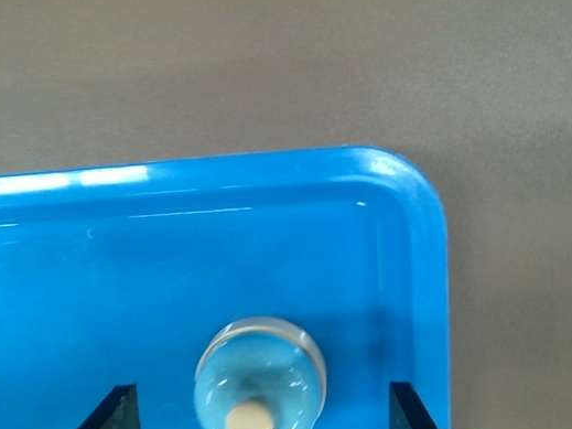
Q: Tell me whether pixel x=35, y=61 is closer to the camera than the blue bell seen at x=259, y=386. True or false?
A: False.
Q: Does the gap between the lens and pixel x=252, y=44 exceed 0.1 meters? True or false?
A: True.
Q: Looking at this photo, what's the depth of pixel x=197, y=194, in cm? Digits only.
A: 18.4
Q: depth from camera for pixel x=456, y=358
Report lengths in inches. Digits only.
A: 8.1
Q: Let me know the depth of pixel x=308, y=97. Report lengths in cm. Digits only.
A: 20.0
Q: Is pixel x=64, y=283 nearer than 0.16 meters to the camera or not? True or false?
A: False.
